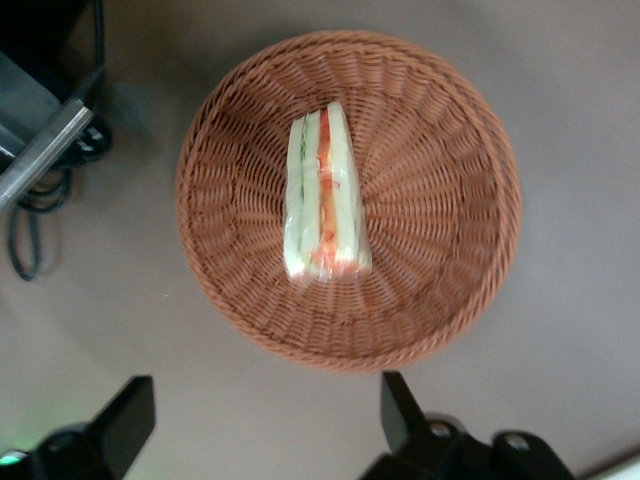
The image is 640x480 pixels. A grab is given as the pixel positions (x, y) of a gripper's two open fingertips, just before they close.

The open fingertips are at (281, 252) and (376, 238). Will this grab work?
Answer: Yes

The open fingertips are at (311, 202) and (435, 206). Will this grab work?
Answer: No

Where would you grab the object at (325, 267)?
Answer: [[279, 231], [368, 218]]

